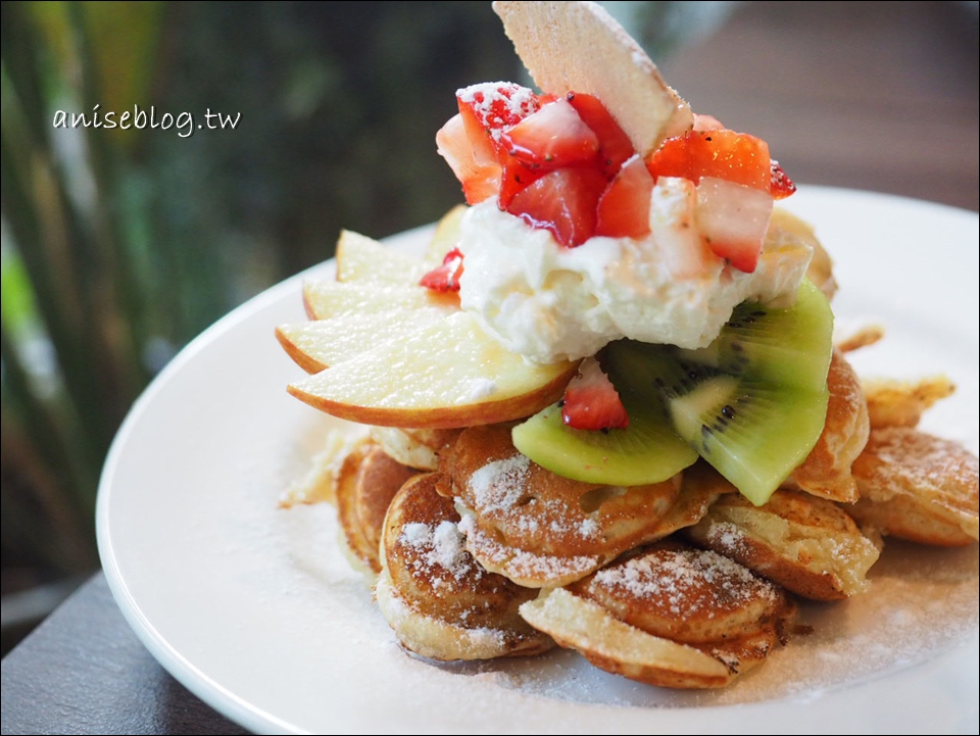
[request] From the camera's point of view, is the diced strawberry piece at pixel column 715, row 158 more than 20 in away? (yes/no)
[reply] No.
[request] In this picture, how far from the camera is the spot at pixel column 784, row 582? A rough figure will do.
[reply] Approximately 32 cm.
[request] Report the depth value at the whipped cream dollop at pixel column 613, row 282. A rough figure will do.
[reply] Approximately 29 cm.
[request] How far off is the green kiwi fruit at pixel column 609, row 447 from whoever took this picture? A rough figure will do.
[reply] Approximately 31 cm.
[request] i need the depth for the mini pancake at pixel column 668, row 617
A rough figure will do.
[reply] Approximately 30 cm.
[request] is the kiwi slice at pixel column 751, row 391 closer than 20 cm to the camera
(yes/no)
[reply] No.
